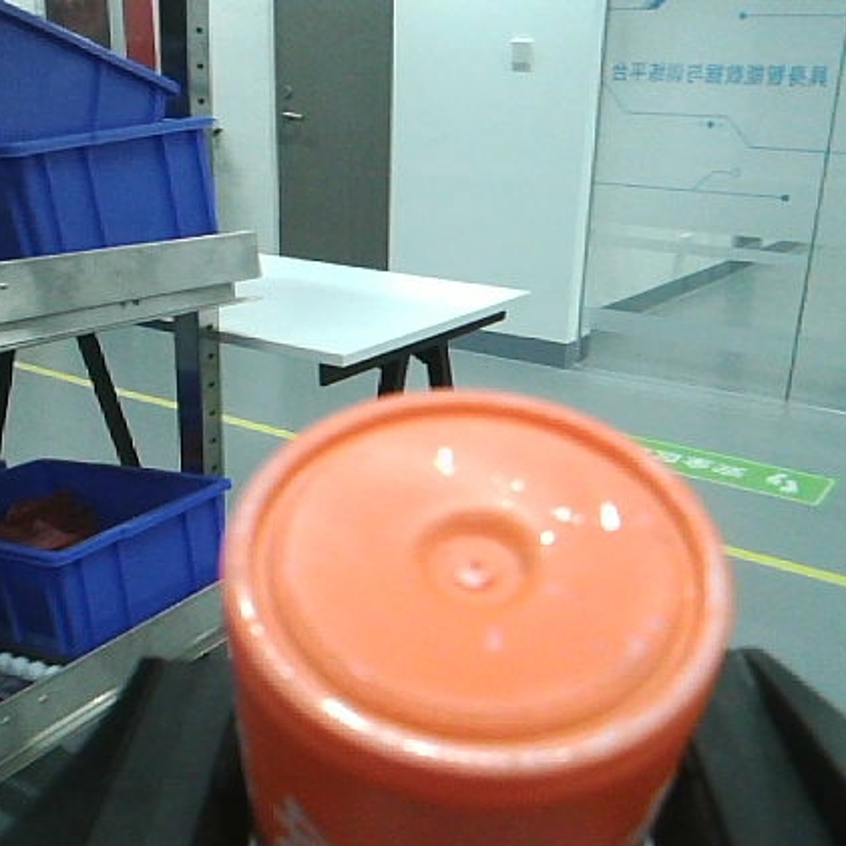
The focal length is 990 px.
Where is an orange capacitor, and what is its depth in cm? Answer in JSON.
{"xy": [481, 597], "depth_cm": 8.4}
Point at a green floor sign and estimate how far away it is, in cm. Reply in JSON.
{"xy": [756, 473], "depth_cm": 312.5}
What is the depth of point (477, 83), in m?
4.113
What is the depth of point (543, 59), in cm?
394.1
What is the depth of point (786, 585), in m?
2.411
